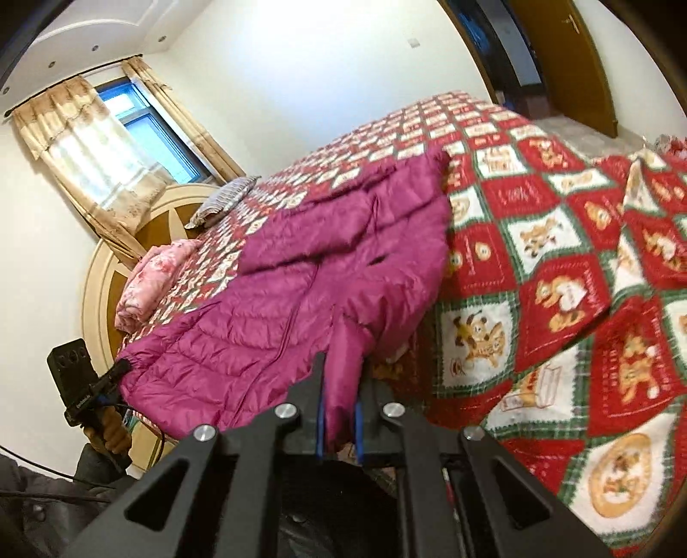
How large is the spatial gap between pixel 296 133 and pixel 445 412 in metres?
2.636

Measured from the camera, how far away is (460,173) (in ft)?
1.231

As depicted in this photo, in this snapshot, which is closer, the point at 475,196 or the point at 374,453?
the point at 374,453

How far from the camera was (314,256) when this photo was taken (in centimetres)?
40.6

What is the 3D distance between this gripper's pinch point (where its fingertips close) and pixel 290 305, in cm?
22.4

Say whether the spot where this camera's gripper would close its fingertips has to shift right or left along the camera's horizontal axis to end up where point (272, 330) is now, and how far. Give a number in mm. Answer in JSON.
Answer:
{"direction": "left", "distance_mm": 77}

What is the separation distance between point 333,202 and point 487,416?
1.406ft

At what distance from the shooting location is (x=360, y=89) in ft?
5.960

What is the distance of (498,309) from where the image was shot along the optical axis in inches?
8.30

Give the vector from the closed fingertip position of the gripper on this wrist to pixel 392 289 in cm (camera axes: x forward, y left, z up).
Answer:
(0.4, -2.8, 3.8)

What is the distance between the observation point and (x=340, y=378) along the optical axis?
3.67 inches

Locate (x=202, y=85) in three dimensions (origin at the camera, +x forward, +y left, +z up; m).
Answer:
(1.799, 1.362, 2.119)

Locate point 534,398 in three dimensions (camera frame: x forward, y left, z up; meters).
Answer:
(0.122, -0.126, -0.067)

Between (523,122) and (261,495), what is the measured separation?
0.709 m

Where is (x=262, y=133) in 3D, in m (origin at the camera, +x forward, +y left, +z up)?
(2.214, 0.731, 1.596)

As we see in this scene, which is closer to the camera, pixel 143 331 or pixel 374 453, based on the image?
pixel 374 453

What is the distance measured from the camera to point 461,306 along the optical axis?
237 millimetres

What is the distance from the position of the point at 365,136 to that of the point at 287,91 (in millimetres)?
1546

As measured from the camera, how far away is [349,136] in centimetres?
128.3

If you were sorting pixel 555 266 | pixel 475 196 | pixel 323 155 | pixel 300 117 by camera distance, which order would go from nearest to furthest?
pixel 555 266, pixel 475 196, pixel 323 155, pixel 300 117

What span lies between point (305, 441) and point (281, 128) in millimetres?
2715

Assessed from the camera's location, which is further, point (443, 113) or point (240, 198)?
point (240, 198)

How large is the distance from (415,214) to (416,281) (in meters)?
0.221

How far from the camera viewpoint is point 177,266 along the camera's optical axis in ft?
3.807

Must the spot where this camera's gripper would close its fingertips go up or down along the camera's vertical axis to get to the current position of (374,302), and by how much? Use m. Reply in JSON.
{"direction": "up", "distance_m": 0.032}

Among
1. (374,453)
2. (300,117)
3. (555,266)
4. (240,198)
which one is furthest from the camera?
(300,117)

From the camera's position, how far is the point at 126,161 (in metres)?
1.241
